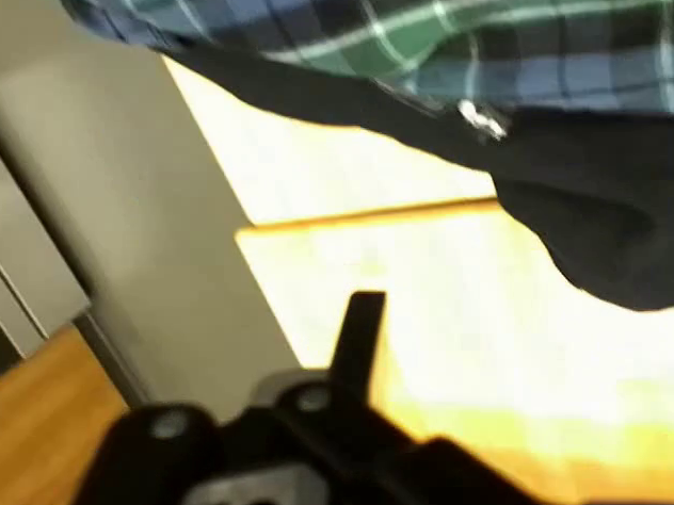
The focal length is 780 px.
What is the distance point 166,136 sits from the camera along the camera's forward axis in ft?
7.145

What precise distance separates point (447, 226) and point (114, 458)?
0.376 m

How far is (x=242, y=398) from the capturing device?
8.990 ft

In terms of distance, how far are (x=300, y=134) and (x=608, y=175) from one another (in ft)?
0.711

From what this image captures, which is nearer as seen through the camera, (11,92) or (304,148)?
(304,148)

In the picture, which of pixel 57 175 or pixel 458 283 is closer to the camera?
pixel 458 283

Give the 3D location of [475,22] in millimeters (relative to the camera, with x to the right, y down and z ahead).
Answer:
(55, -92, 308)

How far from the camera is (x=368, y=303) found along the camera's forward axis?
0.491 ft

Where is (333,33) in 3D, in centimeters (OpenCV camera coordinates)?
(-0.1, -9.2, 33.1)

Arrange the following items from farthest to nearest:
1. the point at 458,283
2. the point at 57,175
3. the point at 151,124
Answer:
the point at 57,175
the point at 151,124
the point at 458,283

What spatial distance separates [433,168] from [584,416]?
195 mm

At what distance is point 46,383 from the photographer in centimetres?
273.2

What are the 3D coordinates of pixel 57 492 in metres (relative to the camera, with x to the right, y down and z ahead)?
(-0.889, 0.779, 2.734)

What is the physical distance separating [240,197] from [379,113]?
0.549 feet

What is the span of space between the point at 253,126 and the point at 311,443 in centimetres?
41.8

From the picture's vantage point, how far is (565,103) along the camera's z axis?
1.044 ft

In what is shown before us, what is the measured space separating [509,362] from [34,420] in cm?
247.3

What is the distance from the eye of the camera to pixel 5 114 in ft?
8.234

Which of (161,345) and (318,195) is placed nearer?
(318,195)

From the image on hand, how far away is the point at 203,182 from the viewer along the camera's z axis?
2207 mm

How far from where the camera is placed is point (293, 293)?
1.891ft

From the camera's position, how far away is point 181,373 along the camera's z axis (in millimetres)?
2836

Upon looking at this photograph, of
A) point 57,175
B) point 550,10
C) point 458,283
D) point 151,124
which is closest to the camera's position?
point 550,10
